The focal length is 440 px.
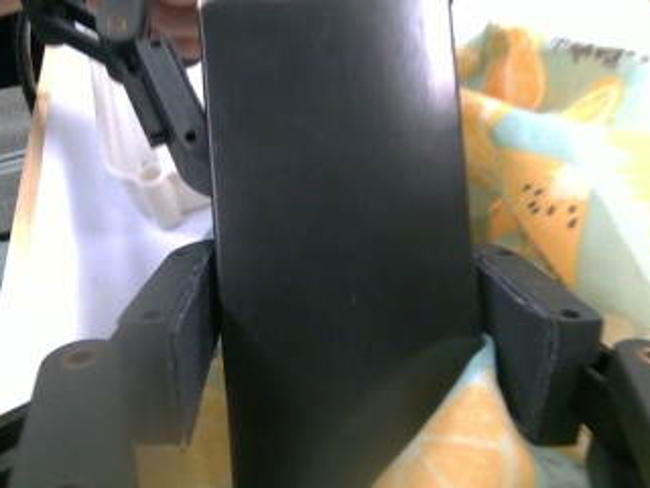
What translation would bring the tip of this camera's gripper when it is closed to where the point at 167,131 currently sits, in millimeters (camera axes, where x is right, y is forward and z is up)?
(-44, 2, 36)

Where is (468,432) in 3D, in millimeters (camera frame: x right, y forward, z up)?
(24, 76, -32)

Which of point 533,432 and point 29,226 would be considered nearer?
point 533,432

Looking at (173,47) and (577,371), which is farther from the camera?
(173,47)

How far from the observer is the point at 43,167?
0.286 metres

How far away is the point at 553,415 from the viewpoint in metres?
0.075

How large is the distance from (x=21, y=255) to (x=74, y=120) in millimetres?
125

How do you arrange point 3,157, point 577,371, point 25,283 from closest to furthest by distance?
1. point 577,371
2. point 25,283
3. point 3,157

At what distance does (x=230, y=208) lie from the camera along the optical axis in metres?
0.086

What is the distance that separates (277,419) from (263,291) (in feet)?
0.081

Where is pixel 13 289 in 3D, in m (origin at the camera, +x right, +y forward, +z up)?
(-0.168, 0.227, -0.025)

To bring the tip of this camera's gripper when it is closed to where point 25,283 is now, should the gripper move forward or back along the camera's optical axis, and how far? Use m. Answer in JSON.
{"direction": "forward", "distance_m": 0.116}

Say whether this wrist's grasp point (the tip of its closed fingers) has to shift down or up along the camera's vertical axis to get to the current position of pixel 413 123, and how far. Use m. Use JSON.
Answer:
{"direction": "up", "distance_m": 0.030}

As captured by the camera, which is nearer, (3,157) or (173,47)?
(173,47)

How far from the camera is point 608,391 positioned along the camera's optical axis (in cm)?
6.6

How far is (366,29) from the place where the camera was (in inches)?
3.51

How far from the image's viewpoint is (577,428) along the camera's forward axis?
0.247ft

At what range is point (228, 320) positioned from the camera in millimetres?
83

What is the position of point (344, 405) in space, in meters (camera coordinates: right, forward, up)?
(0.004, 0.085, -0.031)

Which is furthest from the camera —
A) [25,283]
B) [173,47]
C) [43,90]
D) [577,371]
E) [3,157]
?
[3,157]

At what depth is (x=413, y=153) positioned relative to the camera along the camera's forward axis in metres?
0.089

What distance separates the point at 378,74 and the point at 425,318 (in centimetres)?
4.9

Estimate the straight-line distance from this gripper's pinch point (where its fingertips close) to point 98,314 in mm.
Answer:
158

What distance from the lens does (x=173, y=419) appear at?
6.8 centimetres

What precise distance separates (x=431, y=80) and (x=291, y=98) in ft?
0.093
